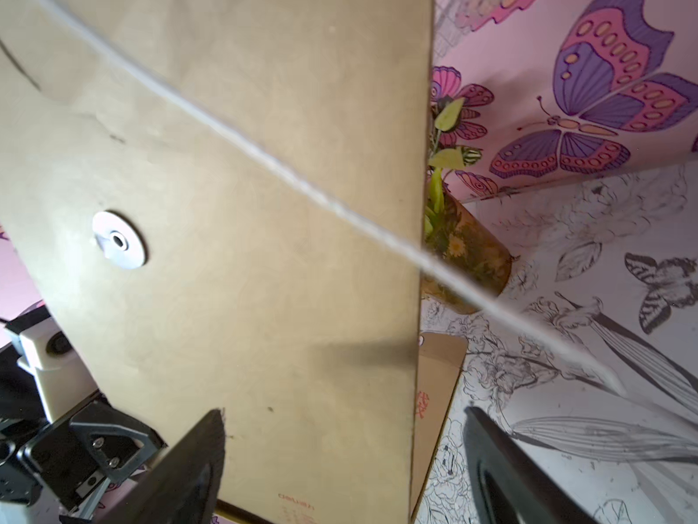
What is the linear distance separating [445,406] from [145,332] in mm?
440

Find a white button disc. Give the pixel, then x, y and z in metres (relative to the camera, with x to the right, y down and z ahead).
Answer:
[118,240], at (-0.108, -0.009, 0.137)

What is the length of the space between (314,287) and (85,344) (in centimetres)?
19.2

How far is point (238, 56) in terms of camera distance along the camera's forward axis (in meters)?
0.082

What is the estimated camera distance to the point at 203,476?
0.081m

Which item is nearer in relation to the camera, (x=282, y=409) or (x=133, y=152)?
(x=133, y=152)

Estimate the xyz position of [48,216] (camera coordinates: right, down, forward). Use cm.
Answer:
(-15.2, -2.2, 14.6)

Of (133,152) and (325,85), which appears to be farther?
(133,152)

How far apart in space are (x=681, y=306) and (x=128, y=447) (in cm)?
51.2

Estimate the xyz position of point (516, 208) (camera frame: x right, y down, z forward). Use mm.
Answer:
(307, -92, 551)

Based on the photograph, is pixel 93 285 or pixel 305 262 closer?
pixel 305 262

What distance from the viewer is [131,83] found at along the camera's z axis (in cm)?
9.7

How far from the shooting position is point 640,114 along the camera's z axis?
14.43 inches

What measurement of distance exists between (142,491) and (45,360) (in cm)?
23.9

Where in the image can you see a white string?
(292, 180)

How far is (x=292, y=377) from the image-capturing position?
13.3 cm

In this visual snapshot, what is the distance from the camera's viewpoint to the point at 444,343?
0.538 m

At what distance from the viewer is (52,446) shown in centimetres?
21.9

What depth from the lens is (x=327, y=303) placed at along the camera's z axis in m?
0.108
